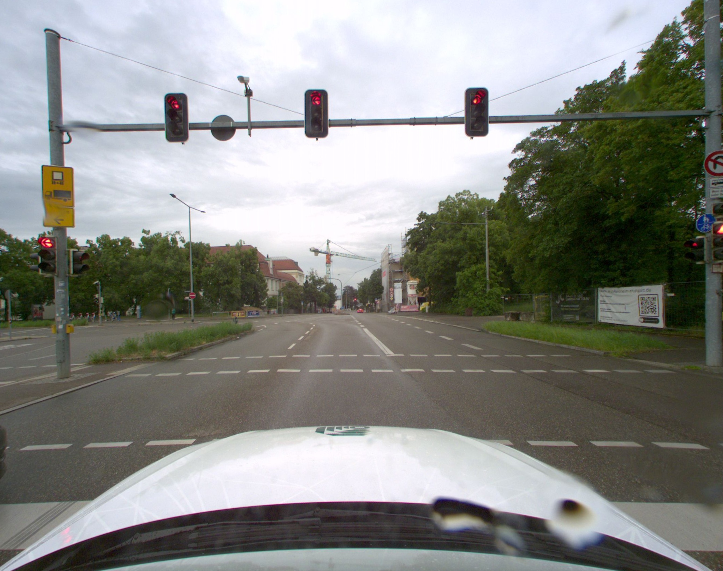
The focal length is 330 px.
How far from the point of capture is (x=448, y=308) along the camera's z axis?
42.1 meters

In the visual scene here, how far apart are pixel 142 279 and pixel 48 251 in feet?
60.2

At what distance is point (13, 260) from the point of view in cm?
4129

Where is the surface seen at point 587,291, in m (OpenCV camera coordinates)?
(11.89, 0.38, 18.49)

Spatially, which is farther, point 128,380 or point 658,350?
point 658,350

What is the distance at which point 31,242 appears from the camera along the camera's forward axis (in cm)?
5267

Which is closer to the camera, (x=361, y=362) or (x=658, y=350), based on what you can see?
(x=361, y=362)

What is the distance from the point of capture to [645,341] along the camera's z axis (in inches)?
421

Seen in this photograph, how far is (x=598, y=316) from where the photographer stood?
17736mm

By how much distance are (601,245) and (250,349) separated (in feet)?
53.9

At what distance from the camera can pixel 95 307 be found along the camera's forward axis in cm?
4726

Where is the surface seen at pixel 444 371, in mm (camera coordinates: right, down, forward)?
(1799, 1895, 7382)

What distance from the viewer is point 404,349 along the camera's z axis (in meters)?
10.9

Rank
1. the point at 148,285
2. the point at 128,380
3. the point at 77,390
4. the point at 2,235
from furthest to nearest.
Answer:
the point at 148,285, the point at 2,235, the point at 128,380, the point at 77,390

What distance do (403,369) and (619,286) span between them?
14270 millimetres

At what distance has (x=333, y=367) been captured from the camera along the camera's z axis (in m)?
7.79

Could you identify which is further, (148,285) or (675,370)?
(148,285)

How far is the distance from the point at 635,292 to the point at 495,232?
23.6 m

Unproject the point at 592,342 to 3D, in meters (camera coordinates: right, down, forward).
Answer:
(7.24, 1.82, 10.95)

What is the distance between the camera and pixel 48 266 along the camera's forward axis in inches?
1856

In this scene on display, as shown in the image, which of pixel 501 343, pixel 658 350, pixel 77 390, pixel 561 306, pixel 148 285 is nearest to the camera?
pixel 77 390

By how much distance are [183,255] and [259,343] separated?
45.0 metres

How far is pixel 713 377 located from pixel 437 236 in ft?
121
